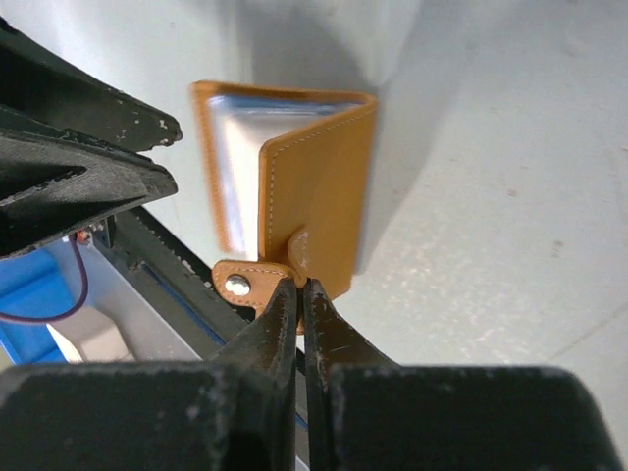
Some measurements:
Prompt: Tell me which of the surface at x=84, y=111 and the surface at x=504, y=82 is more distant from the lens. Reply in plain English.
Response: It's the surface at x=84, y=111.

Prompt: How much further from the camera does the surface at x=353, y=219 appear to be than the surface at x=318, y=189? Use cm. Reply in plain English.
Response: Just about 3.9 cm.

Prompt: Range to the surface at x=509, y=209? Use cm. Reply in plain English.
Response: 16.4 cm.

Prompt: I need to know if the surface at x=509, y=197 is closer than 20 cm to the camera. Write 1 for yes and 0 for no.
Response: 1

